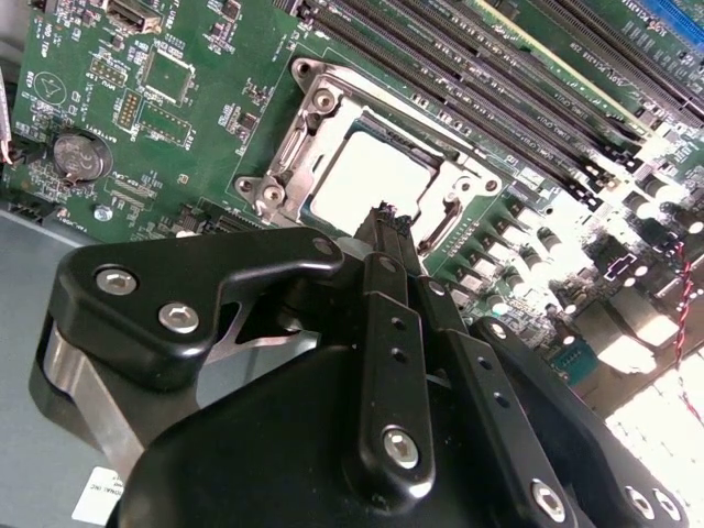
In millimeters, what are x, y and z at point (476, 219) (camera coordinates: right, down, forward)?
(59, -20, 203)

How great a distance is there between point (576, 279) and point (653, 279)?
0.035m

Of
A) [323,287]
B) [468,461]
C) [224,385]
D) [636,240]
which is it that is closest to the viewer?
[468,461]

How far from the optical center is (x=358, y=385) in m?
0.075

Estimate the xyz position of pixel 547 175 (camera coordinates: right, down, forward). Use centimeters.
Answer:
(8.5, -3.8, 18.9)

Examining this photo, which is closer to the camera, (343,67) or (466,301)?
(343,67)

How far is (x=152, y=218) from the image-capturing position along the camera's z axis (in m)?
0.203

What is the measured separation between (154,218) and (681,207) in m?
0.246

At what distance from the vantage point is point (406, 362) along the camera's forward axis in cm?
8.3

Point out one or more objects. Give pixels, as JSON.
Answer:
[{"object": "bent wire lever", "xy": [438, 227]}]

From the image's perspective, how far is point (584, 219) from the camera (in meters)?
0.203

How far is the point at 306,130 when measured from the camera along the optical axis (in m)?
0.176

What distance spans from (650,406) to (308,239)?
0.194 m

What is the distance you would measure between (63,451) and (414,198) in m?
0.156

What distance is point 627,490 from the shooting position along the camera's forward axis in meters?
0.079

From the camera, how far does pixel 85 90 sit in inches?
6.83

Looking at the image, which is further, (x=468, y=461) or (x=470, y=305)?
(x=470, y=305)

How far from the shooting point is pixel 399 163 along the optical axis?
0.179 m
